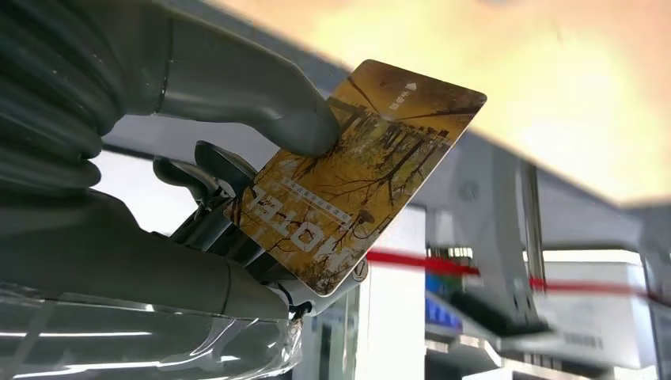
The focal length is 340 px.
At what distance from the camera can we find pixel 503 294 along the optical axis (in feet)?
3.960

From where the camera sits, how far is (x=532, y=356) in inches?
264.21
